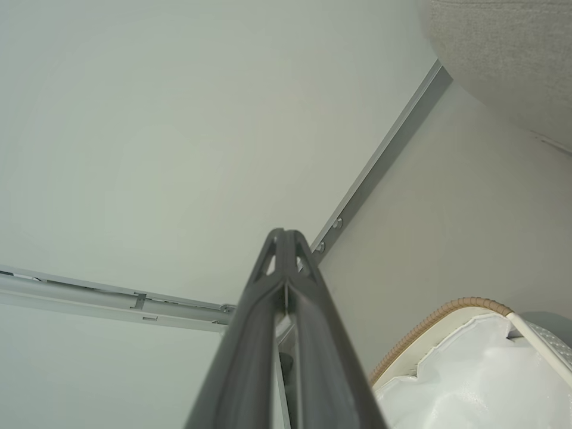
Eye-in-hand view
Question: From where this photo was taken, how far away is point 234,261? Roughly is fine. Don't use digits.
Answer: eighty-three centimetres

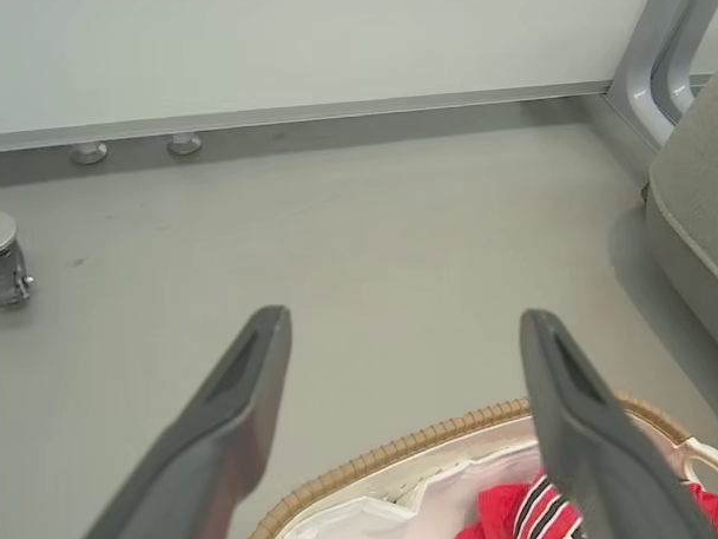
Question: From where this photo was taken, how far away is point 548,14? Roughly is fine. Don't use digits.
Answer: sixty-four centimetres

